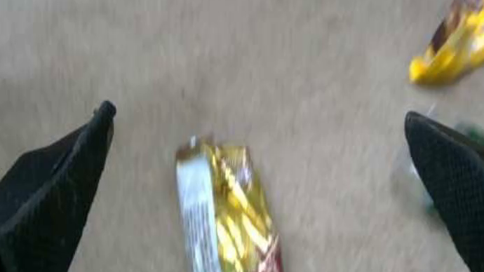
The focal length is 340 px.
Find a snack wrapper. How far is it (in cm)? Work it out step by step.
Location: (231, 241)
Edges: (186, 249), (277, 235)
Apparent size = √((277 − 186)² + (249 − 235)²) = 92 px
Physical size ≈ 6.6 cm
Distance = focal length × physical size / apparent size = 340 × 6.6 / 92 = 24.4 cm
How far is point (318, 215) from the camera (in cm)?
26.4
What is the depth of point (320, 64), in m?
0.36
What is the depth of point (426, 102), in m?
0.34
